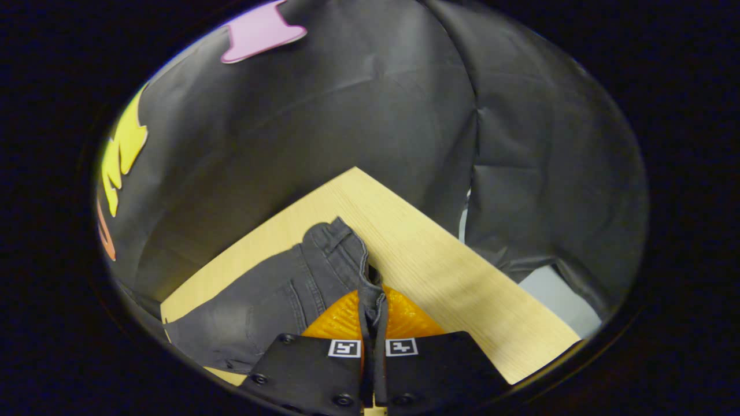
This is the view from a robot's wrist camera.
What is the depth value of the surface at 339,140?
approximately 311mm

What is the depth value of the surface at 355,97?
approximately 272mm

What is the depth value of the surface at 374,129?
approximately 325mm

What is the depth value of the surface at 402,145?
approximately 368mm

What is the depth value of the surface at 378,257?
approximately 192mm

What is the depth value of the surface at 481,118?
approximately 385mm

